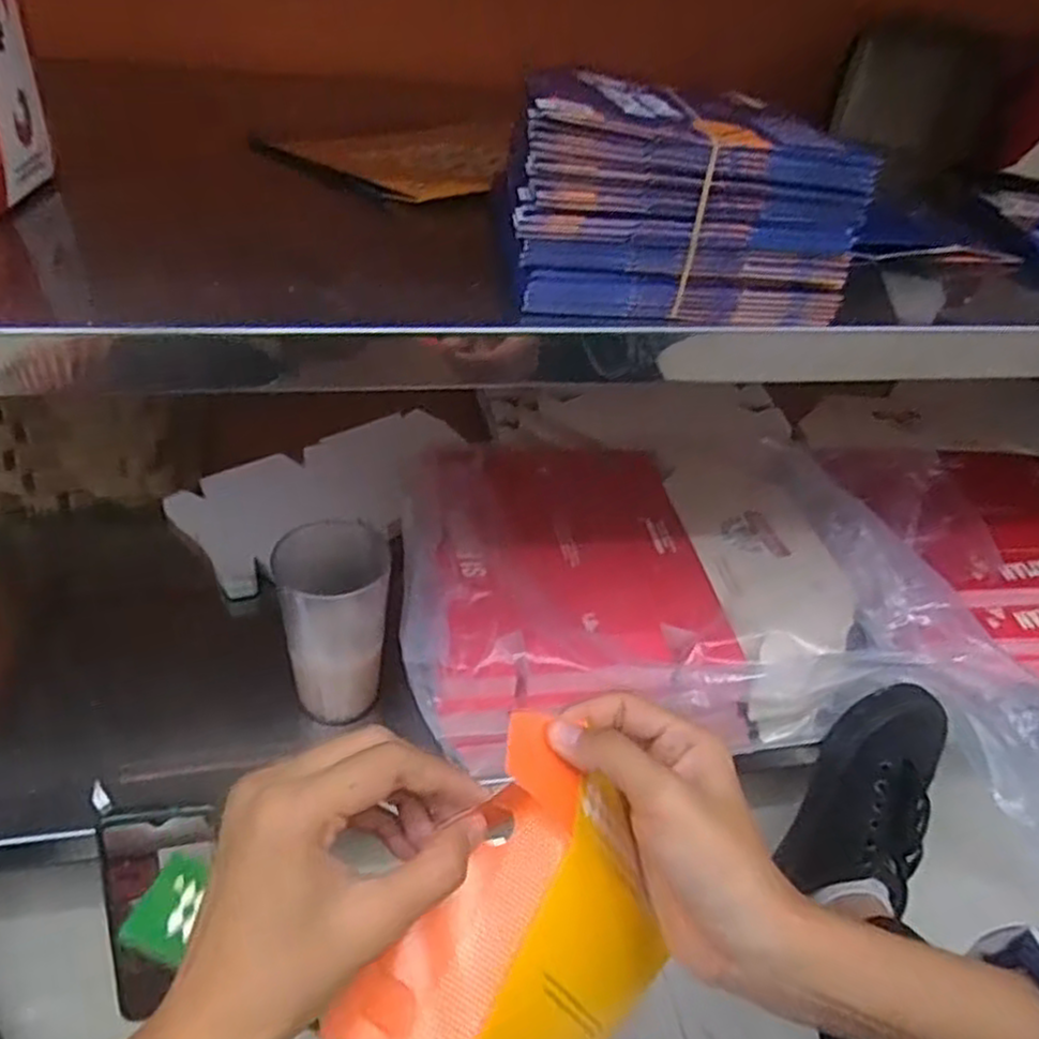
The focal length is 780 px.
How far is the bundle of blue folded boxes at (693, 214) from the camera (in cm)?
41.4
